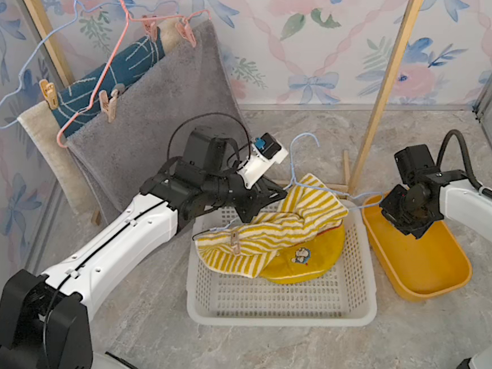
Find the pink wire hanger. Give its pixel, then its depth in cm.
(92, 105), 65.5 cm
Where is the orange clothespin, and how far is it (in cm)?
(48, 89), 66.6 cm
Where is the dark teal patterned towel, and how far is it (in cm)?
(77, 99), 73.1 cm
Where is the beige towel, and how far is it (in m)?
(42, 124), 0.713 m
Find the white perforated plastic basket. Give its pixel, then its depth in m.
(345, 294), 0.875 m
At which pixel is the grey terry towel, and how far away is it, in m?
(189, 89), 0.850 m
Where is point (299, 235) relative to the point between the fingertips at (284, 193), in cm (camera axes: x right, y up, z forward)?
3.1, -8.3, 2.1
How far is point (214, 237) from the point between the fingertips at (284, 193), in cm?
15.8
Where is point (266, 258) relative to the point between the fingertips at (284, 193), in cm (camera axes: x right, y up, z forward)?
-3.2, -14.0, 7.1
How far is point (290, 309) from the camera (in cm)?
86.4
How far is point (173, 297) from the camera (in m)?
0.888
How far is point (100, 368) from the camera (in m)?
0.555
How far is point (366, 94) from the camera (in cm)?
124.5
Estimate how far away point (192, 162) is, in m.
0.640
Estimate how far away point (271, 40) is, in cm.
109.7
